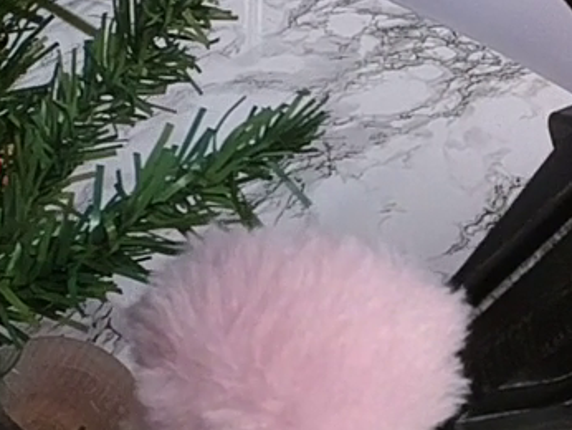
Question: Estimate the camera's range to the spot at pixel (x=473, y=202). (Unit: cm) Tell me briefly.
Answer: Maybe 36.7 cm.

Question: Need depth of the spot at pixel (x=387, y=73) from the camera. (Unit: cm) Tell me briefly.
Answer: 46.9 cm or so.

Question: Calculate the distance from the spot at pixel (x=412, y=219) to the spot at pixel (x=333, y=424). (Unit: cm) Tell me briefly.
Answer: 29.5 cm

